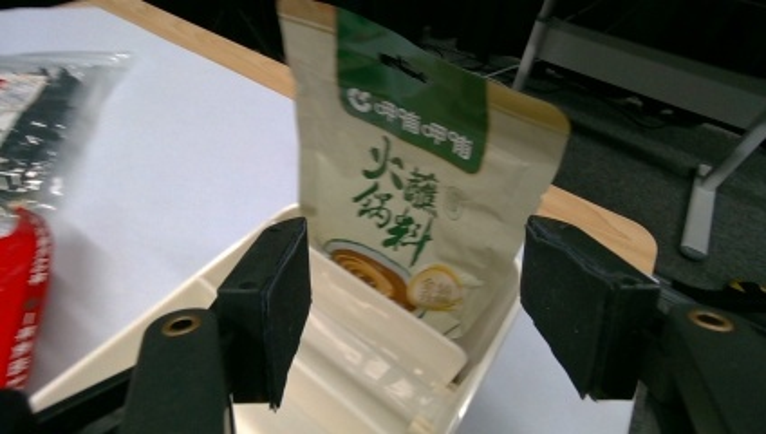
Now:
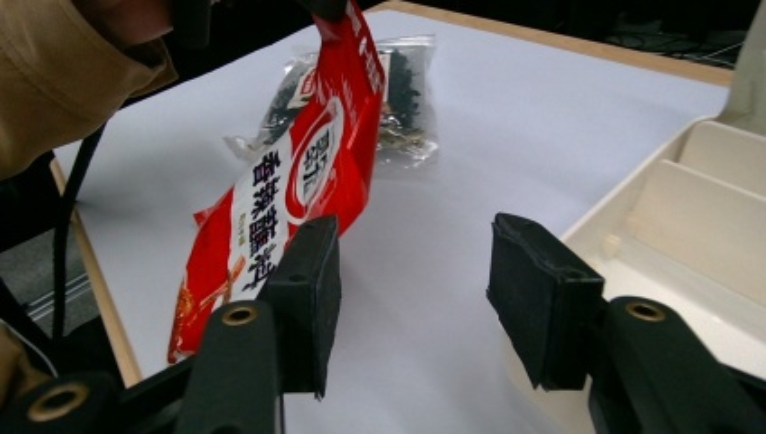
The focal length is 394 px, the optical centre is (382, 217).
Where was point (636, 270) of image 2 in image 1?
hidden
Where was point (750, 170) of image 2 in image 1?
[314, 270]
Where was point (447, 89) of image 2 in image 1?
[116, 129]
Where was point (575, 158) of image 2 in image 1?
[217, 228]
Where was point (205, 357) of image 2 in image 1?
on the gripper
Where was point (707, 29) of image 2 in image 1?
[488, 52]
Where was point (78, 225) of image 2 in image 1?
out of view
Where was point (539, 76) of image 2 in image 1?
[228, 119]
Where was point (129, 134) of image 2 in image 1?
out of view
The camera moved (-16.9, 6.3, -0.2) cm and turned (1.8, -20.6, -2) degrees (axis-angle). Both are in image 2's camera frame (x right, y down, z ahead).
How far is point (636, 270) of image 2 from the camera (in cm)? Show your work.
Match in image 1: hidden, so can't triangulate
Depth by eye ≈ 23.6 cm
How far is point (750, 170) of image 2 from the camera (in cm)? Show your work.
Match in image 1: (314, 270)
Lens distortion: small
Corrected for the turn = (314, 270) rotated by (-1.8, 20.6, 2) degrees = (455, 283)
Disparity in x = 455 - 750 = -295 px
Pixels from centre = 455 - 382 = 73 px
Depth = (focal length · move right - pixels from centre · move ahead) / disparity = (394 · (-16.9) - 73 · (-0.2)) / (-295) = (-6658.6 - (-14.6)) / (-295) = -6644 / (-295) = 22.5 cm
